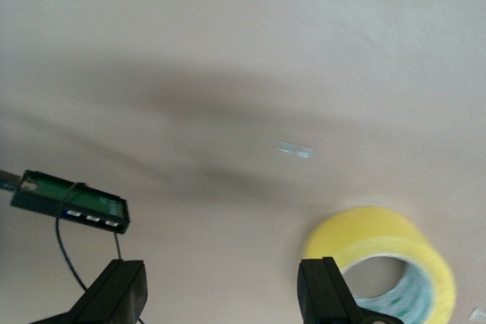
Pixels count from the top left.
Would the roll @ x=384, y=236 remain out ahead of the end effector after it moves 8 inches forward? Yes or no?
No
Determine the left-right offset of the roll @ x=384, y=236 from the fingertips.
4.6 inches right
